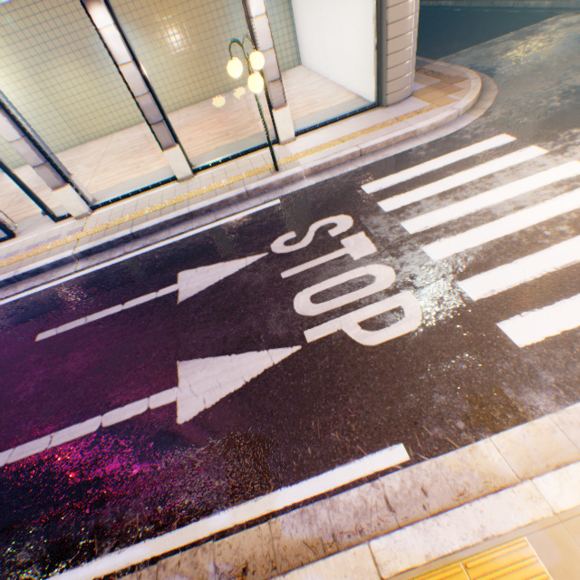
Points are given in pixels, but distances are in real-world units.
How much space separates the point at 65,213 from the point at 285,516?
939cm

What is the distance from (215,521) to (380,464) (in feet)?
5.50

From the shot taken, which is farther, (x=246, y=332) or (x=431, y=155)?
(x=431, y=155)

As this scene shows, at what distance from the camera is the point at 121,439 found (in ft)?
11.7

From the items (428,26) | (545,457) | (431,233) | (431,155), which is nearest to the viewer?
(545,457)

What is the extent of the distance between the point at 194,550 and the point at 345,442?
5.58ft

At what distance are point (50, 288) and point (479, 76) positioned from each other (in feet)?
40.2

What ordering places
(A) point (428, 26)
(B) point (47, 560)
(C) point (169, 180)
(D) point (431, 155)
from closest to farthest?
(B) point (47, 560)
(D) point (431, 155)
(C) point (169, 180)
(A) point (428, 26)

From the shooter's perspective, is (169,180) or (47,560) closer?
(47,560)

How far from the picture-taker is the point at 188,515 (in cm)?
288

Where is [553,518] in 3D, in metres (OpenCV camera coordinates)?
(1.94, 1.69, 2.14)

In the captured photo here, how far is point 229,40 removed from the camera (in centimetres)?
1166

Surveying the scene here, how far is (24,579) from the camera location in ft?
9.32

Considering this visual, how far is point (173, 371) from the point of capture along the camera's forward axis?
405 cm

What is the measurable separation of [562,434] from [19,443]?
622cm

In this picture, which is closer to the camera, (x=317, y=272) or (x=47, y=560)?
(x=47, y=560)

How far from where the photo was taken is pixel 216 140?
30.3 ft

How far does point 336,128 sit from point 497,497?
8009 mm

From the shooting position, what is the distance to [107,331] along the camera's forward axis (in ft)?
16.1

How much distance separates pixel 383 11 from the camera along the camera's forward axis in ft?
21.1

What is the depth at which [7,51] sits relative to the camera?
10.3 m

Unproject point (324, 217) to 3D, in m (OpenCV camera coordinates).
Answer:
(0.67, -1.38, 5.56)

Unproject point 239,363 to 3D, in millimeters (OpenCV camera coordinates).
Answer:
(-673, 988, 3879)
